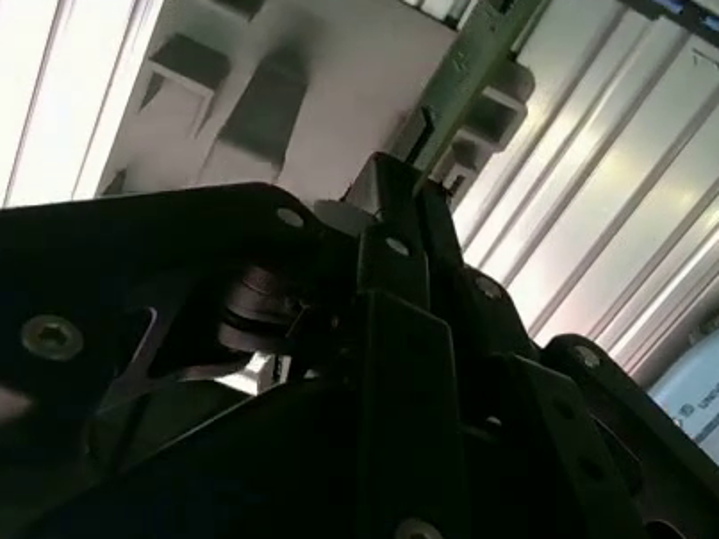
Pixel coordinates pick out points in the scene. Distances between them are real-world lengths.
- What's the spatial distance between the spot at 528,379 and the spot at 395,65?
- 0.327 metres
- How far back from the lens is the spot at 395,65?
- 0.397 metres
- Identify the one closer to the camera: the spot at 157,165 or the spot at 61,229.
- The spot at 61,229
- Would you say the spot at 527,200 sits under 0.34 metres away from the camera? Answer yes or no.
- No
- What depth would a depth sensor at the camera report for the spot at 66,297?
- 0.078 metres
- Is the spot at 131,143 or the spot at 528,379 the nearer one?
- The spot at 528,379
